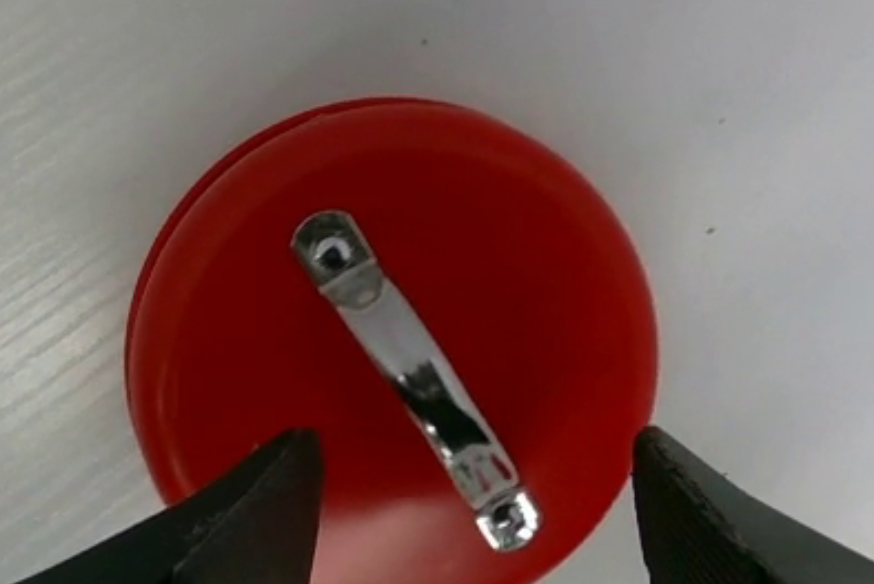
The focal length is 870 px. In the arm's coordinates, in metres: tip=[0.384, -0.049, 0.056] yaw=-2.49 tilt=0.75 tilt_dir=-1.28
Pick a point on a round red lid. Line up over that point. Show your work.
Round red lid: pixel (500, 243)
Going straight down, the gripper lands at: (454, 436)
Error right in the picture: about 0.010 m
Error up in the picture: about 0.035 m
Picture right, in the arm's axes = (cos(yaw), sin(yaw)) = (cos(-2.49), sin(-2.49)) = (-0.795, -0.606)
Picture up, in the arm's axes = (-sin(yaw), cos(yaw)) = (0.606, -0.795)
Move = error right * picture right + error up * picture up = 0.010 * (-0.795, -0.606) + 0.035 * (0.606, -0.795) = (0.013, -0.034) m
New position = tip + move = (0.384, -0.049) + (0.013, -0.034) = (0.397, -0.083) m
Length of the move = sqrt(0.013^2 + (-0.034)^2) = 0.036 m
Lined up to begin with (within 0.02 m)? 0.036 >= 0.02, so no
